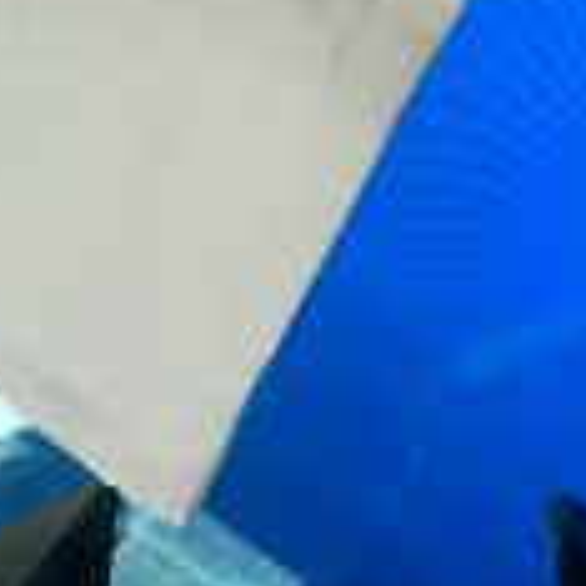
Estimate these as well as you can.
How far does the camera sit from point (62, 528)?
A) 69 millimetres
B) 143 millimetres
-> B) 143 millimetres
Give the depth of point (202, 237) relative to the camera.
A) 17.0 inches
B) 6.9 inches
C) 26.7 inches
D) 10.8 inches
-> D) 10.8 inches
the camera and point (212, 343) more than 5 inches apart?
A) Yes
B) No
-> A) Yes
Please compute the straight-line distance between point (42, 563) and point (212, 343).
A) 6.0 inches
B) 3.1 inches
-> A) 6.0 inches
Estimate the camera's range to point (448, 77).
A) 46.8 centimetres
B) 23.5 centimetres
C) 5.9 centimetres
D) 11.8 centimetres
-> B) 23.5 centimetres
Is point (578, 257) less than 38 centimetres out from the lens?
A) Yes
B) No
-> A) Yes
